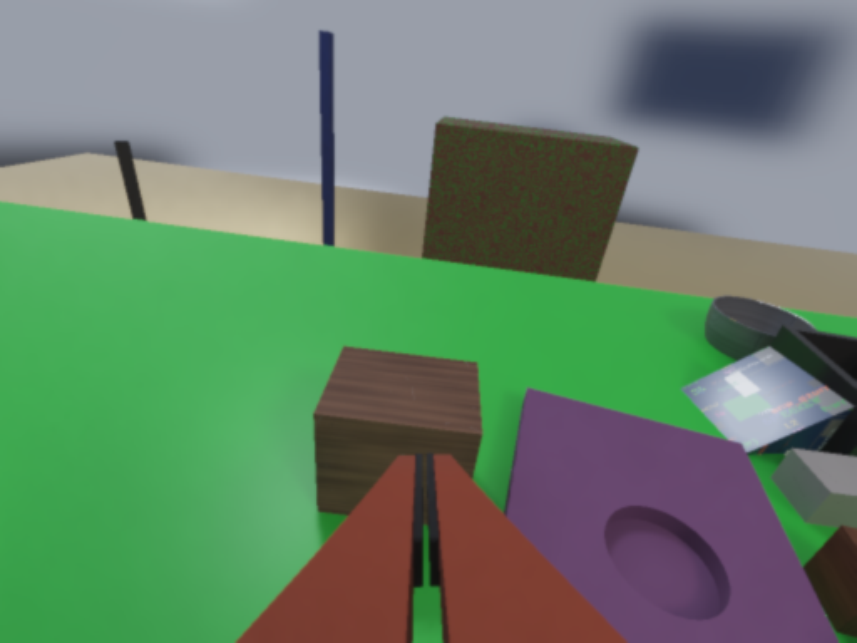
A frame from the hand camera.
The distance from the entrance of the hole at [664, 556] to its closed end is 1.0 cm.
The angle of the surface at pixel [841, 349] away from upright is 0 degrees.
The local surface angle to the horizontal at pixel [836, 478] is 0 degrees.
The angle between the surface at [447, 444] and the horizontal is 90 degrees.
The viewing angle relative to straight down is 61 degrees.
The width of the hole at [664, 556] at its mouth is 5.1 cm.
